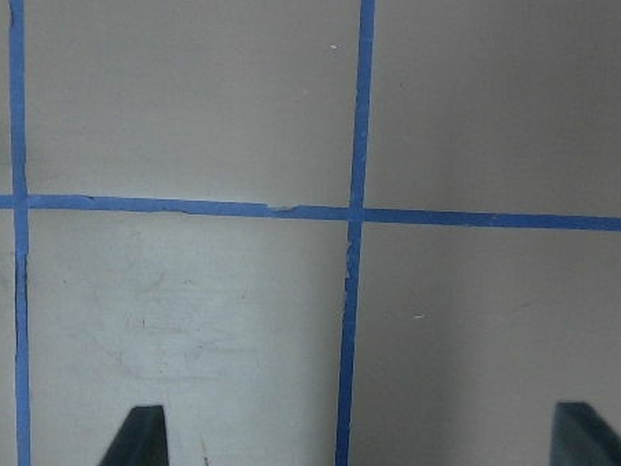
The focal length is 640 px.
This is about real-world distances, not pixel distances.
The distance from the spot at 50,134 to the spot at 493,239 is 0.32 m.
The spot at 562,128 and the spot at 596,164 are 0.04 m apart.
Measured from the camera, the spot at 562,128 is 0.46 m away.
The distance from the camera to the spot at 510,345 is 0.47 m.
